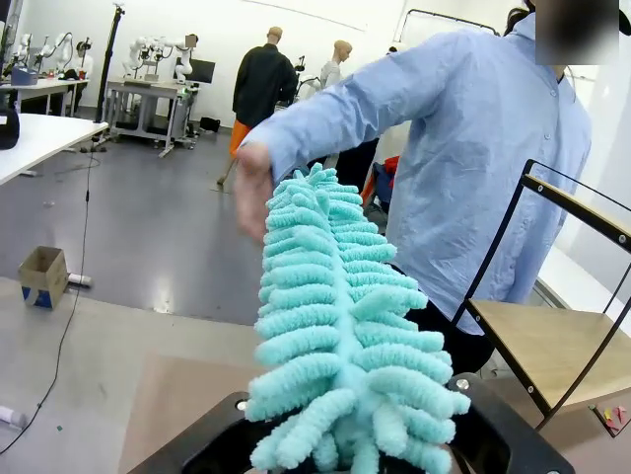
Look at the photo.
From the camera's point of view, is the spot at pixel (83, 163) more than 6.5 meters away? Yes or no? no
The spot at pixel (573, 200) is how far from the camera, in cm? 29.4 centimeters
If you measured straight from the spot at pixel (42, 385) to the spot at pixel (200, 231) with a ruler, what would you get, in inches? 68.7 inches
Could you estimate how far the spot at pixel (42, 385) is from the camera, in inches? 42.5 inches
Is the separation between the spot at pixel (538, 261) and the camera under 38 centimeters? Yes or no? no
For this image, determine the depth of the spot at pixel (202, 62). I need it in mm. 4381 millimeters
